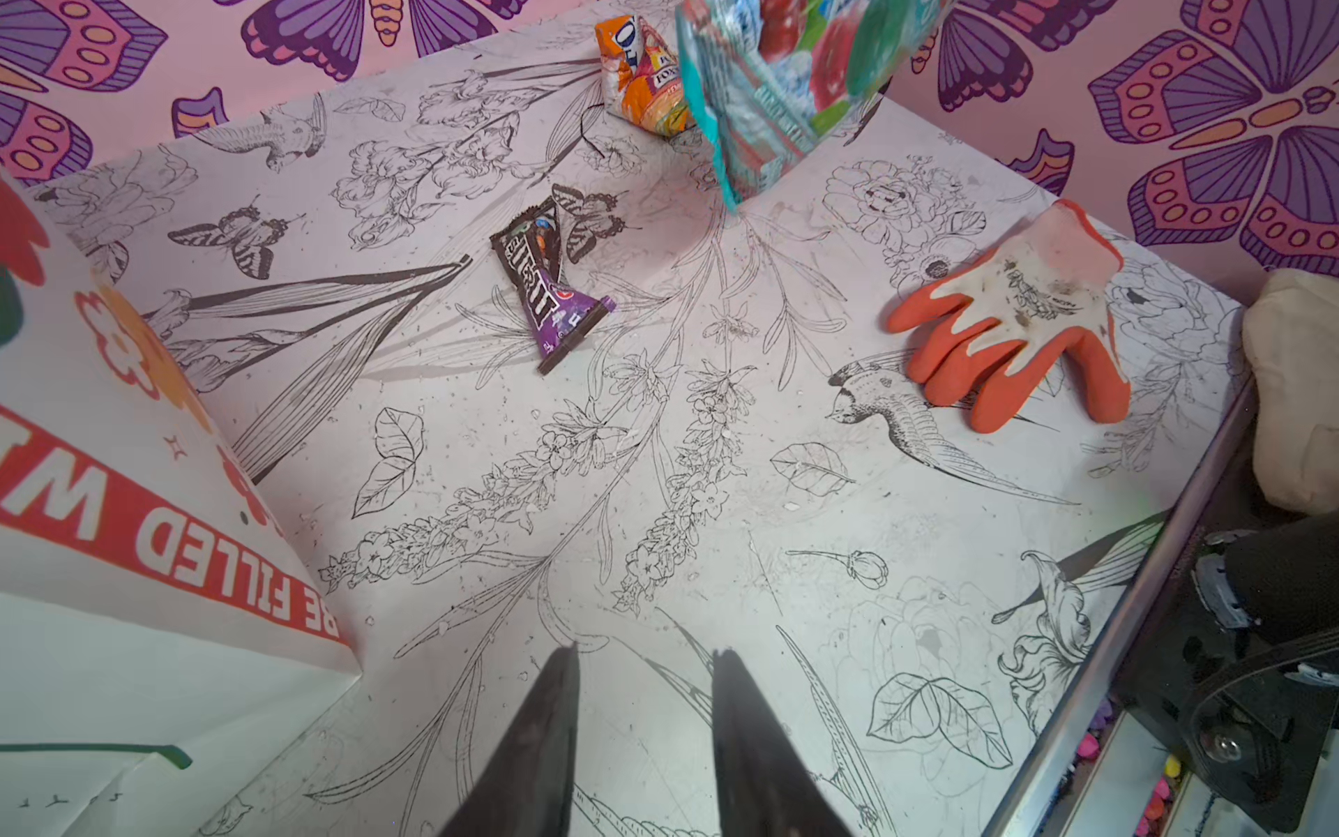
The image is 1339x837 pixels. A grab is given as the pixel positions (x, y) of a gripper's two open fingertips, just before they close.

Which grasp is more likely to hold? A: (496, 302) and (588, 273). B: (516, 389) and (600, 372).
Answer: A

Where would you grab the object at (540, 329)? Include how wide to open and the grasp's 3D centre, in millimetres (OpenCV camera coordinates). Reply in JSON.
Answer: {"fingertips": [[505, 303], [582, 280]], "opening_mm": 57, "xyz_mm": [-73, -79, 335]}

